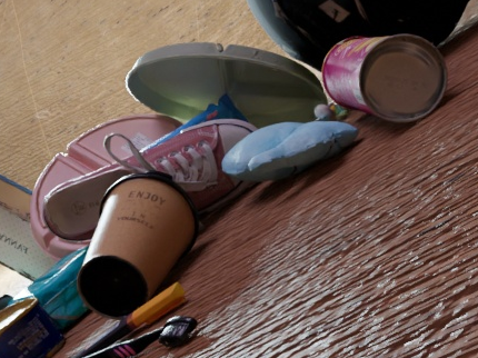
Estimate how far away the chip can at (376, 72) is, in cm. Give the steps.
Edges: (321, 76), (447, 76)
Real size across the view ≈ 11.0 cm
Apparent size = 447 - 321 = 126 px
Focal length ≈ 1020 px
Depth = focal length · real size / apparent size = 1020 · 11.0 / 126 = 89.0 cm
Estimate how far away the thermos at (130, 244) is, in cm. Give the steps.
Edges: (164, 173), (115, 317)
Real size across the view ≈ 13.2 cm
Apparent size = √((164 - 115)² + (317 - 173)²) = 152 px
Depth = focal length · real size / apparent size = 1020 · 13.2 / 152 = 88.6 cm
